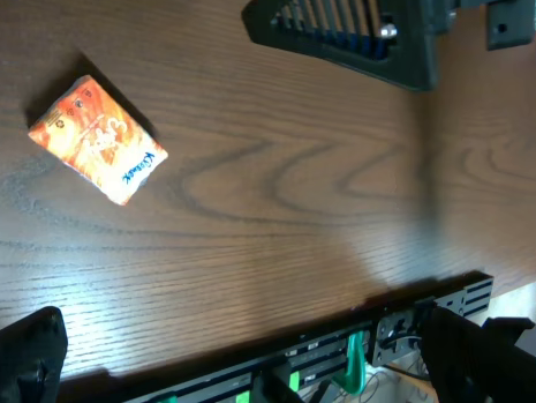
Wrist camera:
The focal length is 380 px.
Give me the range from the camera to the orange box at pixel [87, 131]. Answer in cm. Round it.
It's about 23 centimeters away.
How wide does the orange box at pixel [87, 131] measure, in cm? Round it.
Probably around 5 centimeters.
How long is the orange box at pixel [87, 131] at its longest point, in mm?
Roughly 73 millimeters at its longest.
